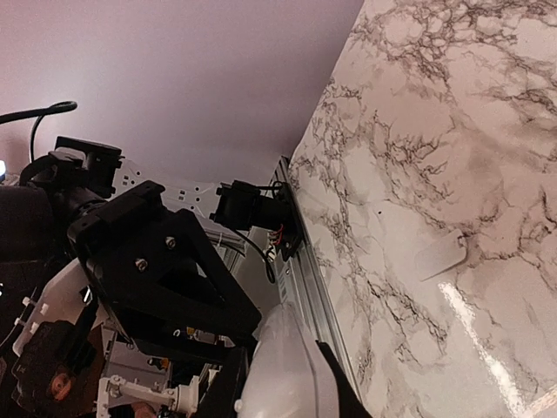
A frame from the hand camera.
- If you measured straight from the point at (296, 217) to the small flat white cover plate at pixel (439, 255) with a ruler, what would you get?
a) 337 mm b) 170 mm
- a
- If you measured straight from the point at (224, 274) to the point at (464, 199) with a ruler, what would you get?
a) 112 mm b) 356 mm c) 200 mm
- c
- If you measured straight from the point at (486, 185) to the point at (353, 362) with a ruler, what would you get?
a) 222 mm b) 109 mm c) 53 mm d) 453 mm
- a
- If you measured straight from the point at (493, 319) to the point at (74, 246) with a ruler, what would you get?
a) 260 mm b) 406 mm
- a
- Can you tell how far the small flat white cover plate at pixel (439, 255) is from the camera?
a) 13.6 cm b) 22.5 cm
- b
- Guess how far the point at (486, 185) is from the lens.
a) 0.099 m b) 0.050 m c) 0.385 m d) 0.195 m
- d
